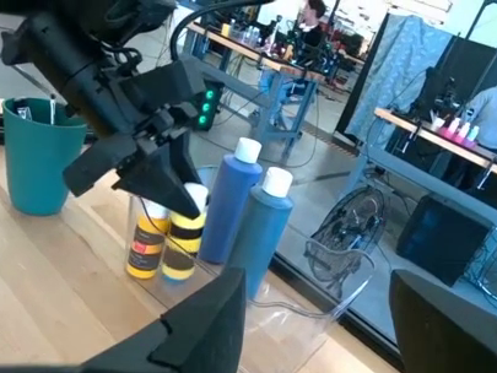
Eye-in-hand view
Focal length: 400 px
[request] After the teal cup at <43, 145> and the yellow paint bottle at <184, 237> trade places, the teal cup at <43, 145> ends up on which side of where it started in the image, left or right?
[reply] Right.
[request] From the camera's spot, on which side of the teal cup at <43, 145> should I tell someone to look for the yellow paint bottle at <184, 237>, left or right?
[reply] Right.
